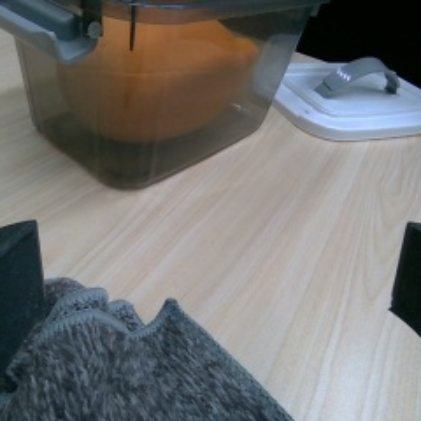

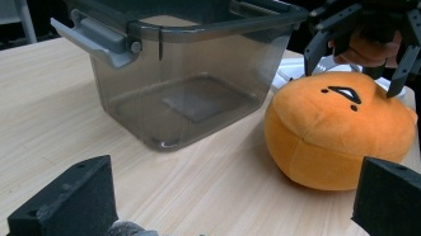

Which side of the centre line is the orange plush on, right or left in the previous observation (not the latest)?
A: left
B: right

A

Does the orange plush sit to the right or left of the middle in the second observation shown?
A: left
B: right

B

